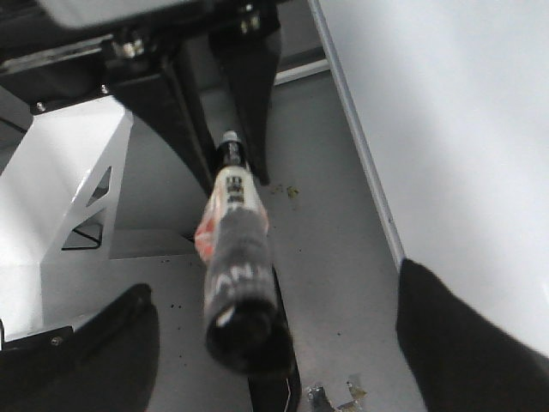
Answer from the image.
**Question:** What distance is there between the surface at column 349, row 202 and the surface at column 133, row 312? Roughly is fine. Write numbers in words.
**Answer:** one hundred five centimetres

**Question:** What distance separates the surface at column 161, row 347 from the camera? Roughly is fine. Write numbers in words.
**Answer:** sixty-three centimetres

**Question:** The surface at column 103, row 142 and the surface at column 133, row 312: which of them is farther from the lens?
**Answer:** the surface at column 103, row 142

**Question:** Find the real distance, not the image one, between the surface at column 338, row 372 and the surface at column 103, row 142. Roughly is fine. Write numbers in words.
**Answer:** eighty-one centimetres

**Question:** Which is closest to the camera between the surface at column 45, row 372 and the surface at column 349, row 202?
**Answer:** the surface at column 45, row 372

**Question:** So how far away from us is the surface at column 395, row 202 in this picture? Roughly is fine. Write numbers in words.
**Answer:** forty-four centimetres

**Question:** Compute the norm of the vector from the surface at column 161, row 347 to the surface at column 45, row 372. Roughly is fine. Write numbers in words.
**Answer:** sixty-one centimetres

